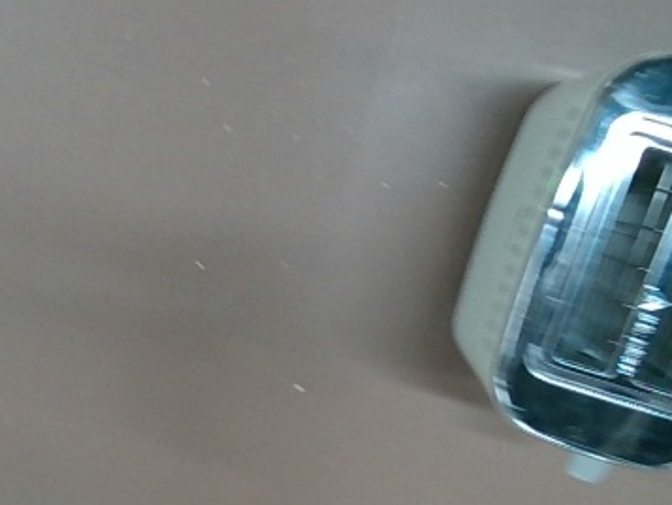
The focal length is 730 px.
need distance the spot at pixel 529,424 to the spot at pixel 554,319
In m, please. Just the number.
0.070
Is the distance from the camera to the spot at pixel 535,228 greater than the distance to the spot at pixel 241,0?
no
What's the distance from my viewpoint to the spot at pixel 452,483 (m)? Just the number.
0.663
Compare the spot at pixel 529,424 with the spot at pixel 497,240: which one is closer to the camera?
spot at pixel 529,424
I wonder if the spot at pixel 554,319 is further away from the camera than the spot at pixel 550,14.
no
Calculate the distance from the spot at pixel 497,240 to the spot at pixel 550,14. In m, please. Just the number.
0.195
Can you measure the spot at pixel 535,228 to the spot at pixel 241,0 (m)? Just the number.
0.307
